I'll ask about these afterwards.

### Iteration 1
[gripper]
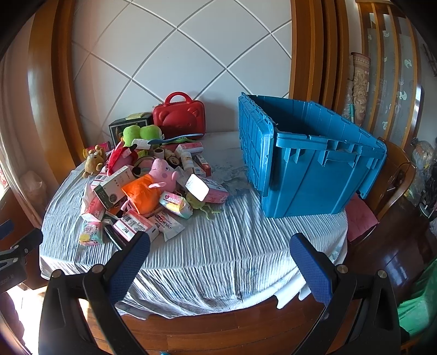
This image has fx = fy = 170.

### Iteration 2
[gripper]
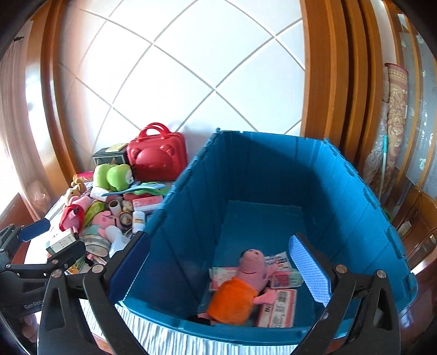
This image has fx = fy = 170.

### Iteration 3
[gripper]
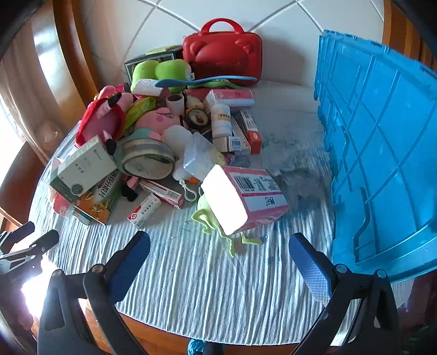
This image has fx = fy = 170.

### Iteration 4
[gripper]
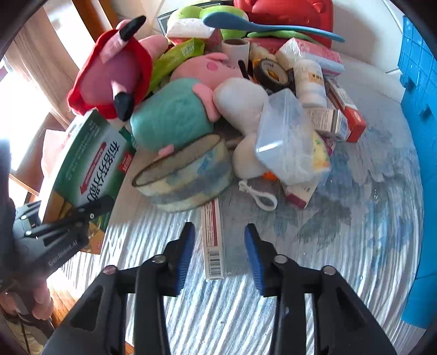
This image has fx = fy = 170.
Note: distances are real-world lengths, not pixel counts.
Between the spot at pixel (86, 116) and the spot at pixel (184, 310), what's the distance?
26.4 cm.
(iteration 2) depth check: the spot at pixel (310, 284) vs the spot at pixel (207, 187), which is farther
The spot at pixel (207, 187).
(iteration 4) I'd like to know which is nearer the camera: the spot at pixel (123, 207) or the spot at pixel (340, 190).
The spot at pixel (340, 190).
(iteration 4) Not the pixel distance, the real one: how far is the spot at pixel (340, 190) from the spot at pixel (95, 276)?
39.9 cm.
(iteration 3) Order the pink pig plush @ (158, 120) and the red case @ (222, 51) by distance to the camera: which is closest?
The pink pig plush.
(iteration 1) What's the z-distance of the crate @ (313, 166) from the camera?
36.1 cm.
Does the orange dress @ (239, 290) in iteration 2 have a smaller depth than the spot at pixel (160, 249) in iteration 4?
Nope.
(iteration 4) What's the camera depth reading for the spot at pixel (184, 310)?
15.9 cm.
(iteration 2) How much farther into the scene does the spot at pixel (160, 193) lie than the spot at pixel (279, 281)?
29.6 cm.
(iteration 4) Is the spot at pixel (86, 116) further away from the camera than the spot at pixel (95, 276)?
Nope.
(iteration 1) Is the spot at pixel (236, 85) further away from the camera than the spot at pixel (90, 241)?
Yep.
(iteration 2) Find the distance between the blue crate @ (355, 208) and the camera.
27.3 cm.
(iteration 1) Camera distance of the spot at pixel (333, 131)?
55.5 cm.
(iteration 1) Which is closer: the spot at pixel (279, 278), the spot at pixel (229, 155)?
The spot at pixel (279, 278).
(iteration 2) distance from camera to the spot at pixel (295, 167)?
56.8 cm.
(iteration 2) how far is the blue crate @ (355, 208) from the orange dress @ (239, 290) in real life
30.5 cm.
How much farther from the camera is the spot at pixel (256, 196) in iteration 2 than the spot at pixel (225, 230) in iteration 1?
18.9 cm.
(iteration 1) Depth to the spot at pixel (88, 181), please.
67.6 cm.
